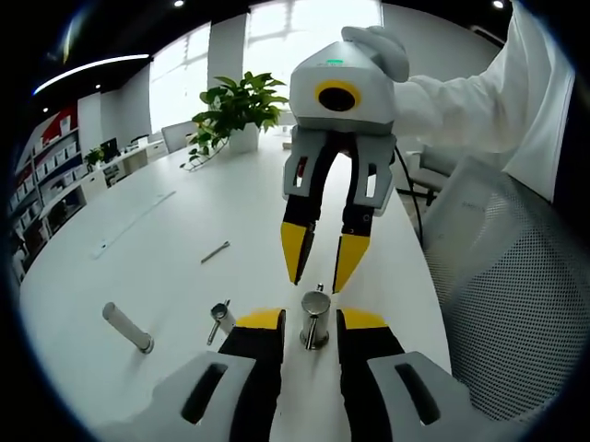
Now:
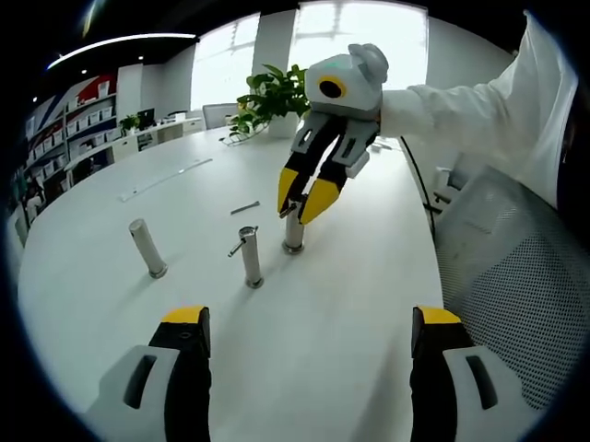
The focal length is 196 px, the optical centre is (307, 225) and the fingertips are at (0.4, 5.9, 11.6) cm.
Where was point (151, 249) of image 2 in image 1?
[130, 327]
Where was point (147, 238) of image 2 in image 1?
[122, 319]
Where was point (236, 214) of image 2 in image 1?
[207, 262]
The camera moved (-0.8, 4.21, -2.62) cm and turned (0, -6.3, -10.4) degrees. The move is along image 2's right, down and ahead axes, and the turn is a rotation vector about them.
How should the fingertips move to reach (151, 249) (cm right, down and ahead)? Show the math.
Same point in image 1: (130, 327)
Lens distortion: too large to triangulate
Depth ≈ 15.0 cm
Right of the camera ≈ -15.7 cm
Down from the camera ≈ 2.4 cm
From the fingertips = (right, down, depth) - fingertips = (-15.7, 2.4, 15.0) - (0.4, 5.9, 11.6) = (-16.1, -3.5, 3.4) cm
Between the fingers? no
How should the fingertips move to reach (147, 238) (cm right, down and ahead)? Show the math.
Same point in image 1: (122, 319)
Lens distortion: too large to triangulate
Depth ≈ 14.2 cm
Right of the camera ≈ -15.5 cm
Down from the camera ≈ 1.3 cm
From the fingertips = (right, down, depth) - fingertips = (-15.5, 1.3, 14.2) - (0.4, 5.9, 11.6) = (-15.9, -4.6, 2.6) cm
Between the fingers? no
